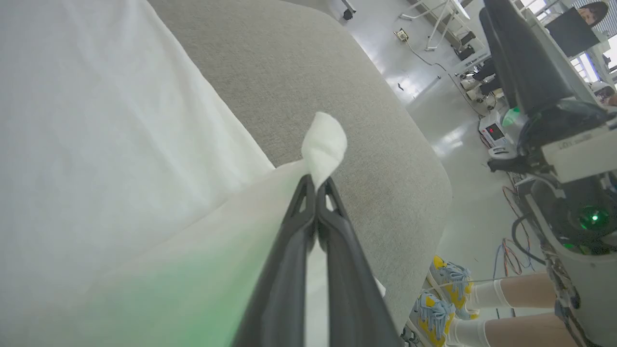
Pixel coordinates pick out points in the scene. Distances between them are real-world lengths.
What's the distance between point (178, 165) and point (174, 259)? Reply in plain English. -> Straight-line distance, point (178, 165) to point (174, 259): 0.060 m.
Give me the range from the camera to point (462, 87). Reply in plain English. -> The picture puts point (462, 87) at a depth of 2.538 m.
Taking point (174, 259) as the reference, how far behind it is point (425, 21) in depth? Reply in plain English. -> The additional distance from the camera to point (425, 21), beyond point (174, 259), is 2.557 m.
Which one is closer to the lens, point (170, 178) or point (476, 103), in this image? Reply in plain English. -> Between point (170, 178) and point (476, 103), the one that comes first in depth is point (170, 178).
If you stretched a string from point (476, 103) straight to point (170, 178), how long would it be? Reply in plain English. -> As the crow flies, point (476, 103) to point (170, 178) is 3.139 m.
